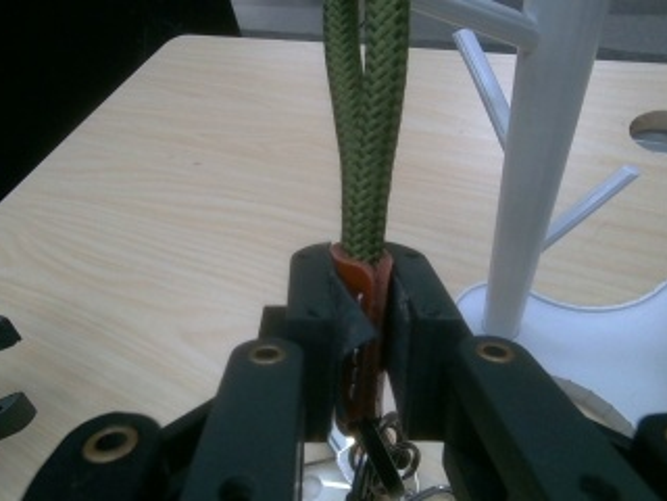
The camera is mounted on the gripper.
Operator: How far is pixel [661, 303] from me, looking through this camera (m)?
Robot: 0.253
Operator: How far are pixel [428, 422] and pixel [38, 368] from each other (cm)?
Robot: 33.3
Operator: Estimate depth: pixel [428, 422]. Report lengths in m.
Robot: 0.080
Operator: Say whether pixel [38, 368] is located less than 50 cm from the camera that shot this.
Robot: Yep.
